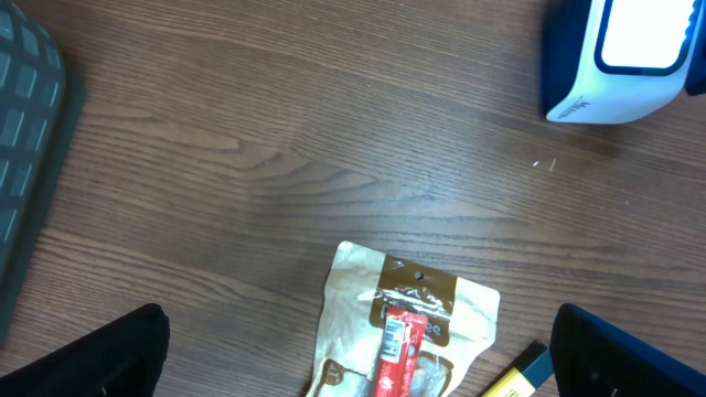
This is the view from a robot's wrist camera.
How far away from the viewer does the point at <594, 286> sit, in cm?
approx. 33.2 cm
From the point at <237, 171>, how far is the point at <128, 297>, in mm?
approx. 150 mm
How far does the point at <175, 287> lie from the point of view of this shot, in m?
approx. 0.322 m
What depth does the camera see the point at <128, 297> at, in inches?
approx. 12.6 in
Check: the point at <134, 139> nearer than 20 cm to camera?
no
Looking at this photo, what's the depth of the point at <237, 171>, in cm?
approx. 32.7 cm
